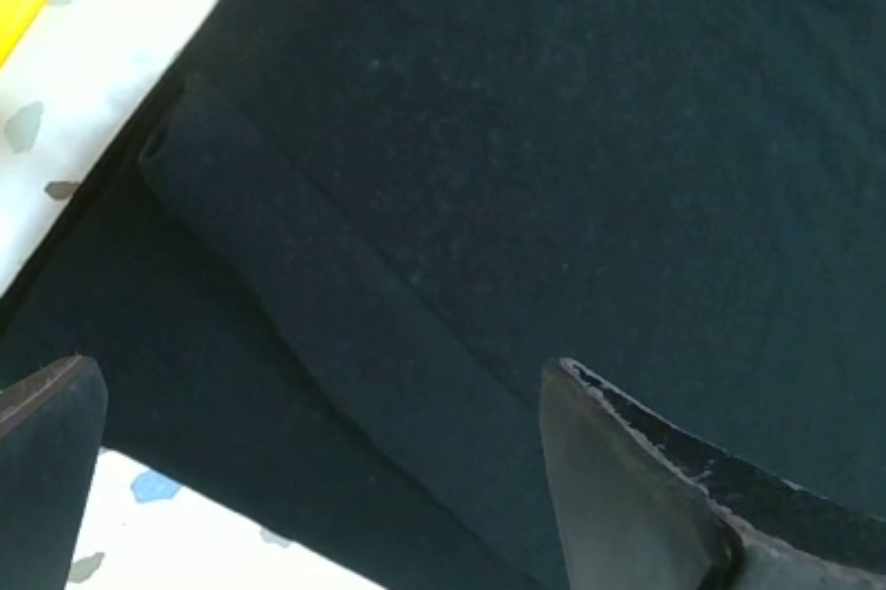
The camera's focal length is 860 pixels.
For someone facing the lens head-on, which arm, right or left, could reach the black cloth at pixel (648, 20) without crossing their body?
Left.

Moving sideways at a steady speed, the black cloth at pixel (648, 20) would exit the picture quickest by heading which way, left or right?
Right.

